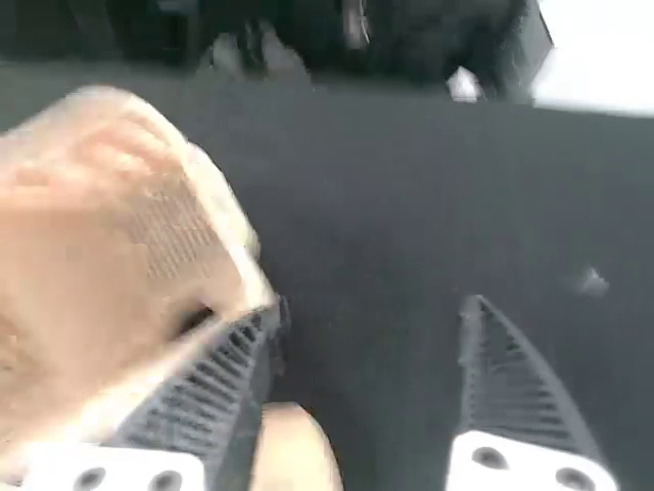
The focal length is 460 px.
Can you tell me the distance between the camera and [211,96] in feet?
1.254

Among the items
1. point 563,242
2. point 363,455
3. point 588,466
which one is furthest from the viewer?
point 563,242

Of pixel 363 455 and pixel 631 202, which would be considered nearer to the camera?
pixel 363 455

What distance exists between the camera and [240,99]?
0.381 metres

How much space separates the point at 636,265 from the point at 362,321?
186mm

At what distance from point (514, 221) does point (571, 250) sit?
0.041 m

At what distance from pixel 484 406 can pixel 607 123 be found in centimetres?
36.0

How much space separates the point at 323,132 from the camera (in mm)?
364

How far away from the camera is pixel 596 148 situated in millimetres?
353

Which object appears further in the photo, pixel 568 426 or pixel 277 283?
pixel 277 283

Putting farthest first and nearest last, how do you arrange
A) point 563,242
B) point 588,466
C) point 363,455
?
point 563,242
point 363,455
point 588,466

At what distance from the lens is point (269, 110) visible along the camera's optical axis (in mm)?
375

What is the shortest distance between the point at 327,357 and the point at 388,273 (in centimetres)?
6.9

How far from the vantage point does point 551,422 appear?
3.27 inches

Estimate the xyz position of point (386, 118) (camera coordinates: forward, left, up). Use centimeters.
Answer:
(37.1, -5.2, 9.7)

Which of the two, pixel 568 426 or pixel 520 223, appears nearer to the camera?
pixel 568 426

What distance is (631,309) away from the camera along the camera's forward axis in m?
0.293

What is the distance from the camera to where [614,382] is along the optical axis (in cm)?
27.1

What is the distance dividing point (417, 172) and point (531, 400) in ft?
0.890

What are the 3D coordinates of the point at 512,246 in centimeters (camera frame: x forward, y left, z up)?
(31.7, -13.0, -0.5)

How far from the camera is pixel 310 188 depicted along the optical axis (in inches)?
13.37

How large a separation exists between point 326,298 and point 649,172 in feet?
0.842

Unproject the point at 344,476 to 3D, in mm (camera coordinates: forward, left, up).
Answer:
(245, -12, -124)
